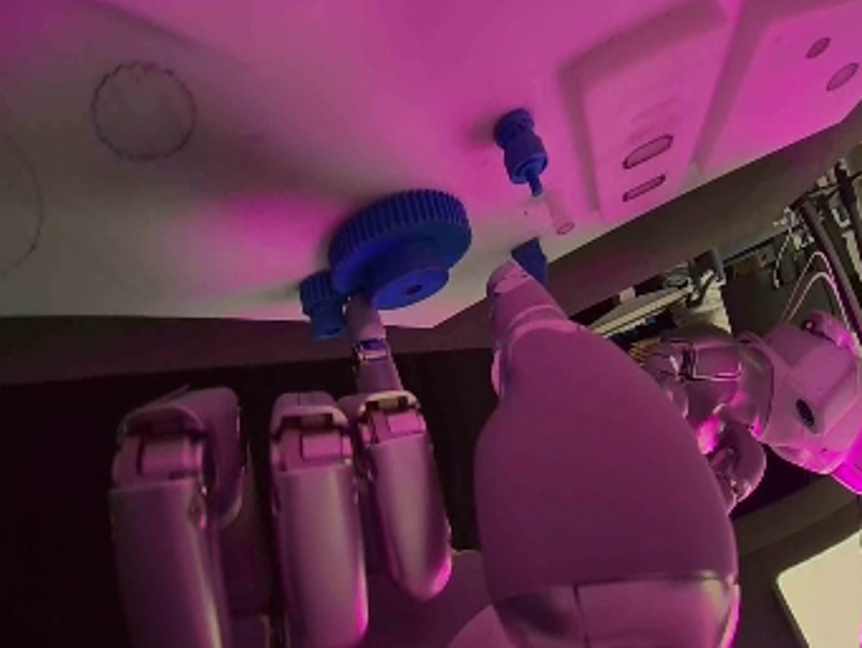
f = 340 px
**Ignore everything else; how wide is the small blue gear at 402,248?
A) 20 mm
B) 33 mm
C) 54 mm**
C) 54 mm

